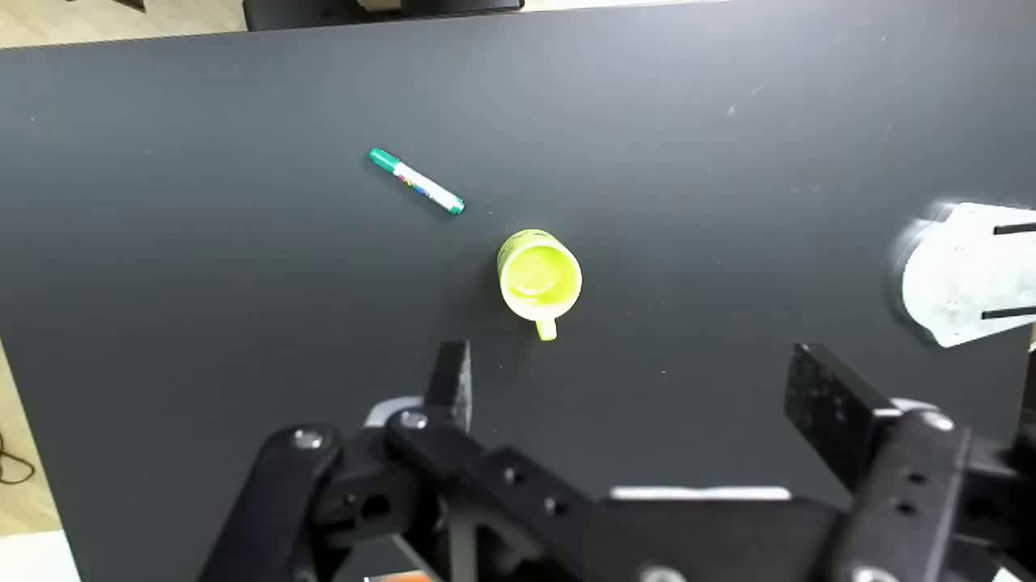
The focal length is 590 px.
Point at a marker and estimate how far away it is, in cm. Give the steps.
Pixel: (417, 179)
Endpoints: (370, 151), (463, 211)
Apparent span = √((463 − 370)² + (211 − 151)²) = 111 px
Physical span ≈ 12.1 cm
Depth = focal length × physical span / apparent span = 590 × 12.1 / 111 = 64.3 cm
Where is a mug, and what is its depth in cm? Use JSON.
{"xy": [541, 278], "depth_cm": 71.4}
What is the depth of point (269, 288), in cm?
69.4
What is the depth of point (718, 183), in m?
0.716
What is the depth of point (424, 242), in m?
0.699
